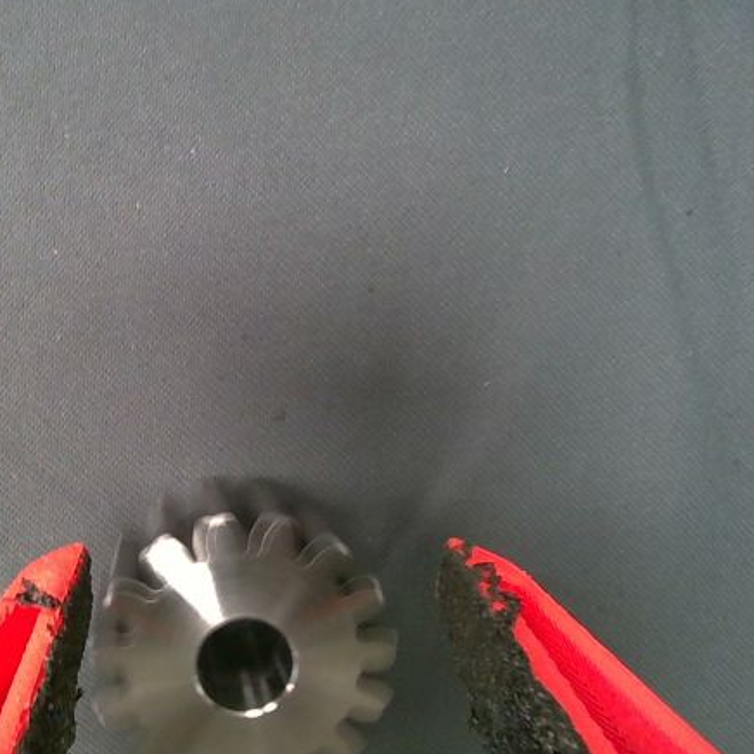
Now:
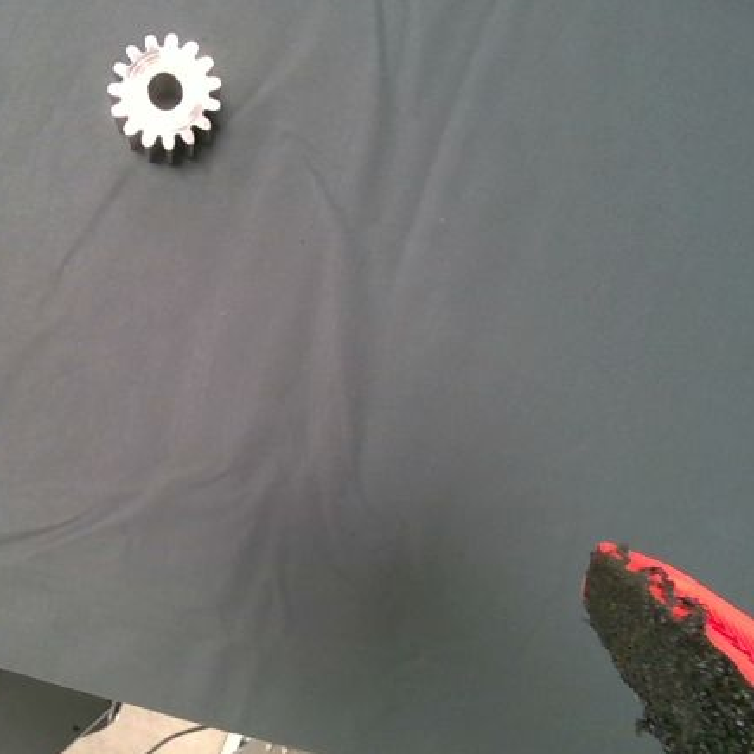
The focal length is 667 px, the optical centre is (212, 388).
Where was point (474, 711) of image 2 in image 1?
out of view
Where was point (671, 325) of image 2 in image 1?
out of view
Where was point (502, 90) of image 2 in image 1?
out of view
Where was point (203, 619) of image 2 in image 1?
out of view
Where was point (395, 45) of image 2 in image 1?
[684, 330]
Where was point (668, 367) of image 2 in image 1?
out of view
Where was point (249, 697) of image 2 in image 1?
out of view
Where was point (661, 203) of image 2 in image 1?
out of view
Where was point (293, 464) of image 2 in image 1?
out of view
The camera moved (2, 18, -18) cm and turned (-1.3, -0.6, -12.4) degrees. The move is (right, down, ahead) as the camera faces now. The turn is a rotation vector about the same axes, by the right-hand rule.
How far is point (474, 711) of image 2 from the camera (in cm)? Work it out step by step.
In image 1: out of view, so can't triangulate
Estimated depth ≈ 38.4 cm
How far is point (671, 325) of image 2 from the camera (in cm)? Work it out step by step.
In image 1: out of view, so can't triangulate
Estimated depth ≈ 35.9 cm
